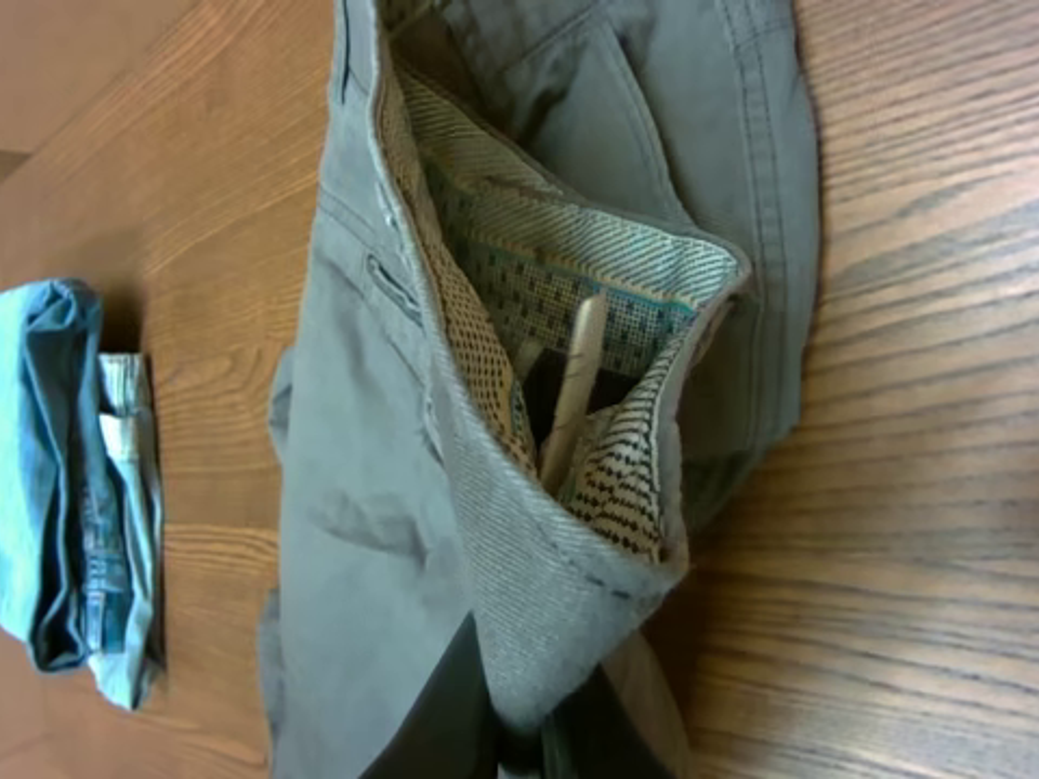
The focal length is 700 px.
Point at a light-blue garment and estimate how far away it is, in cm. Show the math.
Pixel: (59, 418)
Edge pixels: (45, 282), (80, 664)
Apparent span = sqrt((80 - 45)^2 + (664 - 282)^2) = 384 px
Physical span ≈ 30.3 cm
Depth = focal length * physical span / apparent span = 700 * 30.3 / 384 = 55.2 cm
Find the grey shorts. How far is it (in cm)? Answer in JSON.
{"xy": [570, 159], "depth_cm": 29.2}
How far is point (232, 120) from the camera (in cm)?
48.4
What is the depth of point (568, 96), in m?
0.291
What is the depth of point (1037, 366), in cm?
21.1
